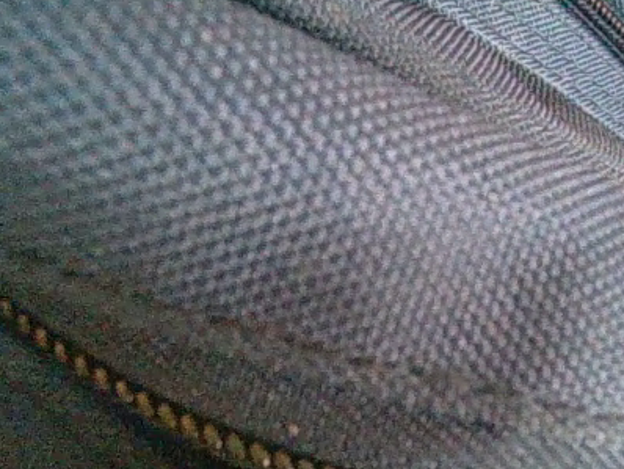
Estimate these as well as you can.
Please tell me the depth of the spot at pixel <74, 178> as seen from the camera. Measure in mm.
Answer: 50 mm
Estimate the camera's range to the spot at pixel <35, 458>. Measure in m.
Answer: 0.060 m
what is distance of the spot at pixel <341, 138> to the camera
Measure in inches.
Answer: 2.1 in
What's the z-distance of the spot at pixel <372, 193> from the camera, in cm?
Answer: 5.2 cm
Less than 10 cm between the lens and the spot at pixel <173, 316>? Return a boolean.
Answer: true
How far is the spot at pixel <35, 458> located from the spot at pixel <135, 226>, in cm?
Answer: 2.7 cm
